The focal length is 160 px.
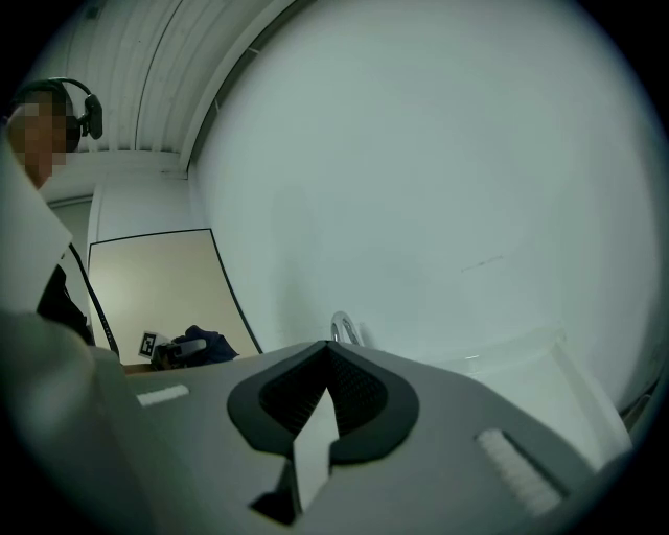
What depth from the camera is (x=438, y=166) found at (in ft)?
0.92

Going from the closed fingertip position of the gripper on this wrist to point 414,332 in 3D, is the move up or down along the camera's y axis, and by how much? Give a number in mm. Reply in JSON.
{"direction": "down", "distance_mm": 128}

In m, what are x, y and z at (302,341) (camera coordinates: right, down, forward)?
(-0.118, 0.335, 0.641)

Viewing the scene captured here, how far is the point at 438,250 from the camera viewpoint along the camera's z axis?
31.7cm

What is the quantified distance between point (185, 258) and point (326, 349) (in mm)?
1239

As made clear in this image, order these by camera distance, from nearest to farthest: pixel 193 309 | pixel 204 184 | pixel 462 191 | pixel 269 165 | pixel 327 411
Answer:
pixel 462 191 < pixel 327 411 < pixel 269 165 < pixel 193 309 < pixel 204 184

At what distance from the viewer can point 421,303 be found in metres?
0.35

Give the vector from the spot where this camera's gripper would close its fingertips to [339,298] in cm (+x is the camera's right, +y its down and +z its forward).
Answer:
(3.7, 5.5, 38.9)

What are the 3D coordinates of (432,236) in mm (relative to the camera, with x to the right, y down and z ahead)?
(235, -64, 321)

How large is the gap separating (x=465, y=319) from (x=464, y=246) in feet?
0.57

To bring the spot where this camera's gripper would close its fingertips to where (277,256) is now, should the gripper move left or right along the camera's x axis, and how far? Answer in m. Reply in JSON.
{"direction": "left", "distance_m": 0.211}

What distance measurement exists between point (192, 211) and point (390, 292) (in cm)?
177.2

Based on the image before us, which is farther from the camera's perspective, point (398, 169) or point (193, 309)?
point (193, 309)

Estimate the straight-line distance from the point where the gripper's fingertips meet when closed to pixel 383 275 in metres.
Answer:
0.33

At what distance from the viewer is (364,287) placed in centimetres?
44.0

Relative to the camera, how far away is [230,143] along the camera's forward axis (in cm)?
79.7

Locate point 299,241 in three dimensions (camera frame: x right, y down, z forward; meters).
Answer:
(-0.108, -0.081, 0.554)

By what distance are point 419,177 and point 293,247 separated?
45.8 cm

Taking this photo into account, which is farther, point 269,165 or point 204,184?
point 204,184

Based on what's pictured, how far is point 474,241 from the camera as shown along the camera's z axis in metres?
0.27

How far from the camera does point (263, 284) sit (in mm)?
731

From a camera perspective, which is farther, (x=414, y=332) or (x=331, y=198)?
(x=331, y=198)

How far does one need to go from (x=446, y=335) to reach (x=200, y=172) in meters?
2.16

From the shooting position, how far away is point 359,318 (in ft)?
1.52

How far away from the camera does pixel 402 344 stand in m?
0.39

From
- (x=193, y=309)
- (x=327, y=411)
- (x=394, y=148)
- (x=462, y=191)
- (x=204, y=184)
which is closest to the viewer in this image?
(x=462, y=191)

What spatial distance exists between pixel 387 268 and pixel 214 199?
4.210 ft
